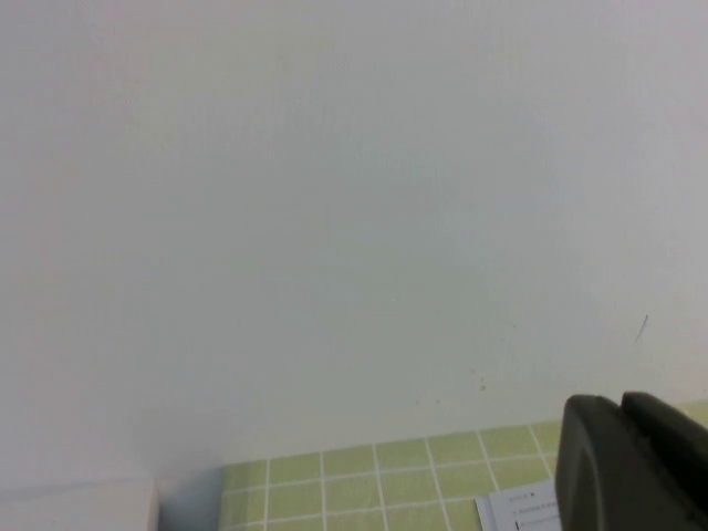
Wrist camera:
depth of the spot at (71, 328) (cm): 50.0
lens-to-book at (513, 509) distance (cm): 52.7
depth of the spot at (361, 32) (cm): 41.0
